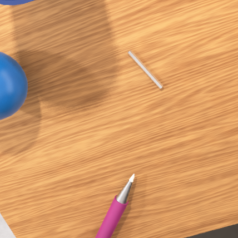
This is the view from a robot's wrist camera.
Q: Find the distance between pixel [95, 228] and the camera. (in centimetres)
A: 44.4 cm
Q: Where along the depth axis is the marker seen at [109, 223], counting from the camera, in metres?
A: 0.418 m
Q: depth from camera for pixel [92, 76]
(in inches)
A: 14.5 in
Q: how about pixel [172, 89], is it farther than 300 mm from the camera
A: Yes
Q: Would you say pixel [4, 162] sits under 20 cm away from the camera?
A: No
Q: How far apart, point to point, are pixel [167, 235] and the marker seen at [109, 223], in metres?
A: 0.076 m
